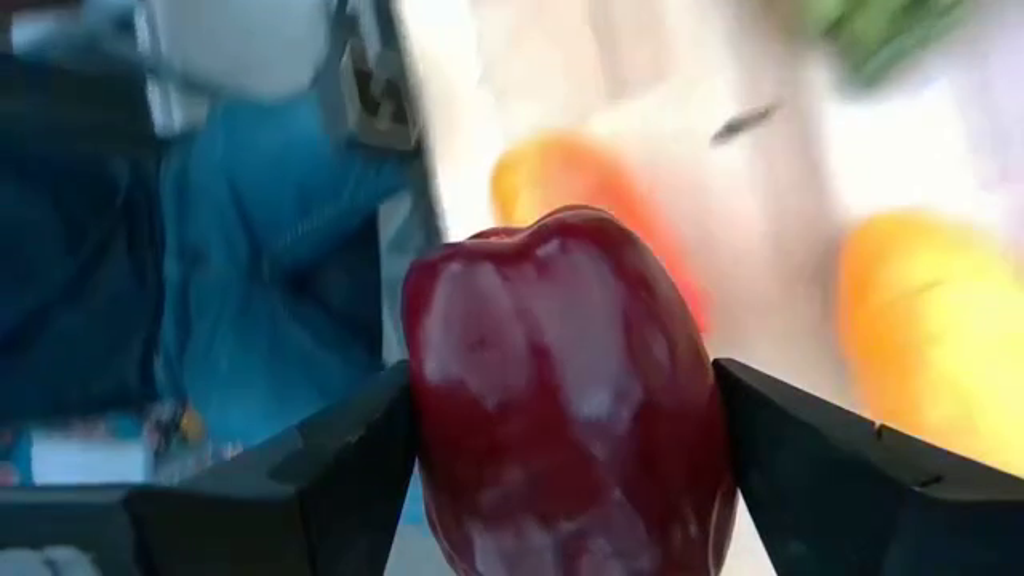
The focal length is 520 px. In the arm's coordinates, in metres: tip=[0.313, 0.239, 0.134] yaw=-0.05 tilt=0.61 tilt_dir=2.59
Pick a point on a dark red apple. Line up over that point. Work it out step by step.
Dark red apple: at (559, 400)
Spot straight below the gripper: (564, 377)
Error right in the image: about 0.011 m
Error up in the image: about 0.003 m
Image right, in the arm's axes = (cos(yaw), sin(yaw)) = (cos(-0.05), sin(-0.05)) = (0.999, -0.050)
Image up, in the arm's axes = (-sin(yaw), cos(yaw)) = (0.050, 0.999)
Move = error right * image right + error up * image up = 0.011 * (0.999, -0.050) + 0.003 * (0.050, 0.999) = (0.011, 0.002) m
Target = tip + move = (0.313, 0.239) + (0.011, 0.002) = (0.324, 0.241) m
Distance to move = sqrt(0.011^2 + 0.002^2) = 0.011 m
Lined up before moving (within 0.02 m)? 0.011 < 0.02, so yes
